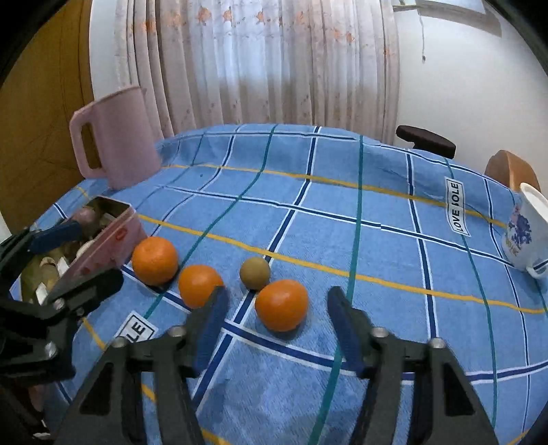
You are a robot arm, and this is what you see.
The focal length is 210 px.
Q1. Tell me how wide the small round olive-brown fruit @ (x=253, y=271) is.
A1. around 1.0 inches

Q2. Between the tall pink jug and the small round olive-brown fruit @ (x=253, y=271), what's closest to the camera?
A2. the small round olive-brown fruit

